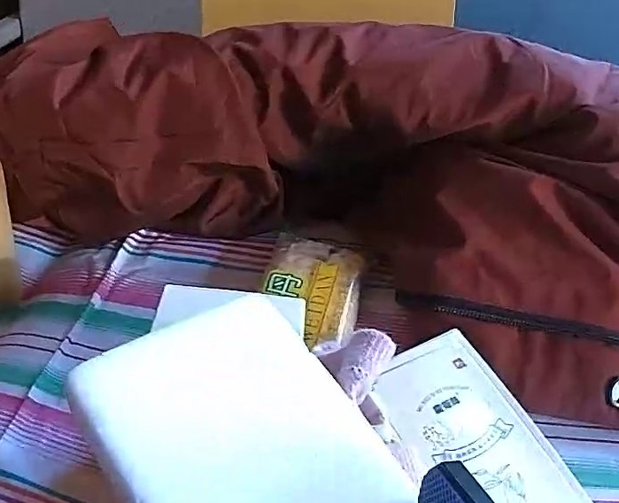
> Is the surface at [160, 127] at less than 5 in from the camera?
no
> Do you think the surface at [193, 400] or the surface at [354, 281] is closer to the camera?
surface at [193, 400]
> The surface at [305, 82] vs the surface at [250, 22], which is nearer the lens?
surface at [305, 82]
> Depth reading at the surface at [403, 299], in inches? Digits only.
10.2
